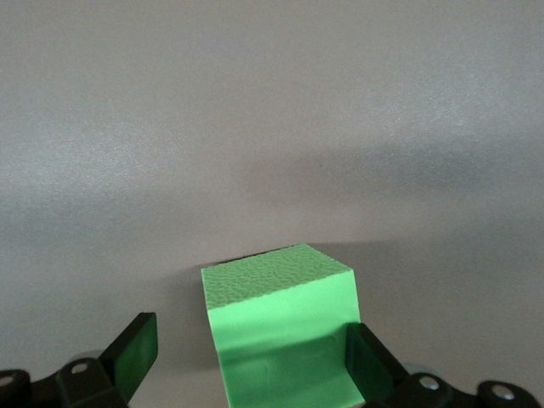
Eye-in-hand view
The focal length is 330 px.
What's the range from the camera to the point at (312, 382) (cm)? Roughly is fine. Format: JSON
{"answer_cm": 14}

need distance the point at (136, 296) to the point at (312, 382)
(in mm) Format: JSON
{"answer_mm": 111}

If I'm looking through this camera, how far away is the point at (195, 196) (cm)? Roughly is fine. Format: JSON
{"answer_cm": 18}

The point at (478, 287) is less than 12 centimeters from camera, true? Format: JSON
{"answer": false}

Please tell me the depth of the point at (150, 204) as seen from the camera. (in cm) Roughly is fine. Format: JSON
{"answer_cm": 18}

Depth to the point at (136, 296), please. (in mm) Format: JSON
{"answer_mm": 189}

